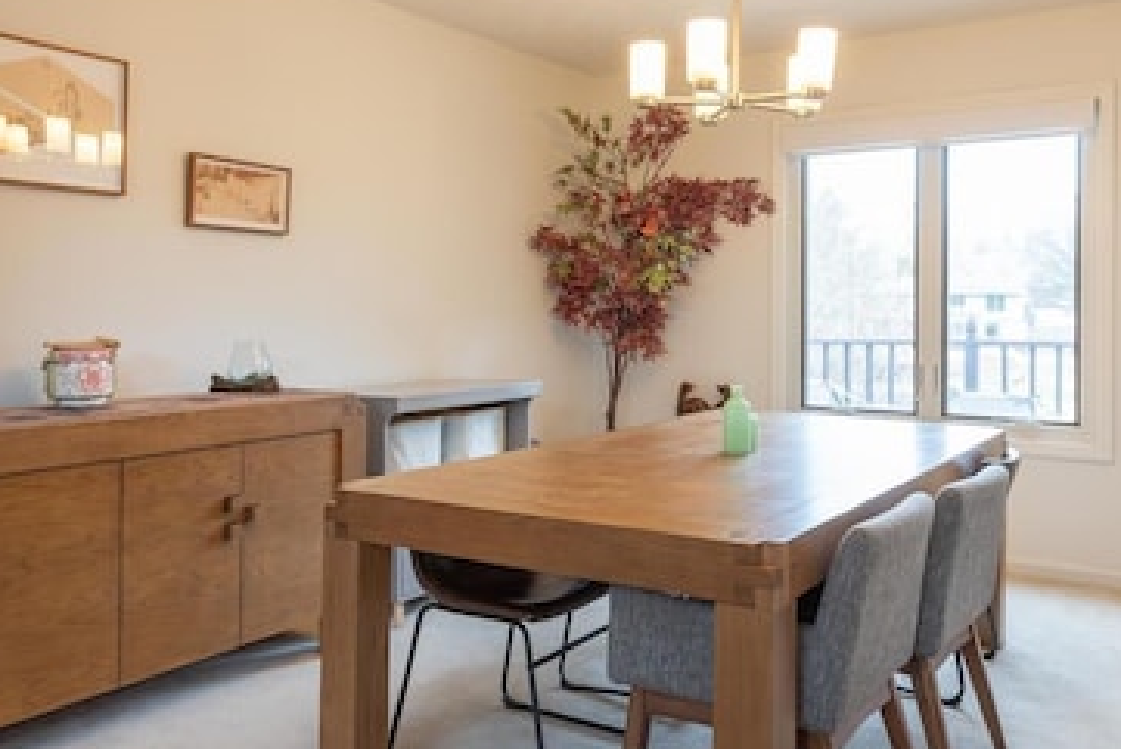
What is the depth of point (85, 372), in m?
2.914
